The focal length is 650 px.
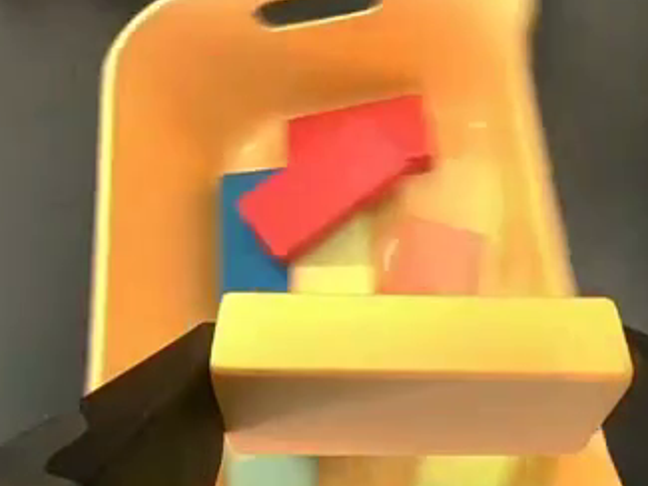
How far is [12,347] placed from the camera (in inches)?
11.39

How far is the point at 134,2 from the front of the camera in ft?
1.127

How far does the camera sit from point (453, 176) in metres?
0.266

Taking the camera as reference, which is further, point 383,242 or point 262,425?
point 383,242

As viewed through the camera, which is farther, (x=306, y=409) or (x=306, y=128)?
(x=306, y=128)

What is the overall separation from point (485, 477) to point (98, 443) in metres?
0.176

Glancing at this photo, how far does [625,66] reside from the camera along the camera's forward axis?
0.274 metres

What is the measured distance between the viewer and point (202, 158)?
0.270m

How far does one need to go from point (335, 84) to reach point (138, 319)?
130 millimetres

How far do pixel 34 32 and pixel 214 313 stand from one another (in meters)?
0.199

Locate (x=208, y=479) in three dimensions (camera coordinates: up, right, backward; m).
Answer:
(-0.033, -0.016, -0.093)

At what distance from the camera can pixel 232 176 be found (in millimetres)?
270

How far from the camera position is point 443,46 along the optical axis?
24.9 centimetres

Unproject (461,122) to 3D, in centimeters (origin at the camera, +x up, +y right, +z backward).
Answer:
(5.1, 5.8, -27.0)

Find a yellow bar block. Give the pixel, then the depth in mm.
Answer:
(415, 369), 92 mm

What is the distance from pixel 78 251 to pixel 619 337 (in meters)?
0.257

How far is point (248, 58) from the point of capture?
0.840 feet

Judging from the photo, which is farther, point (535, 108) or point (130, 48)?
point (535, 108)
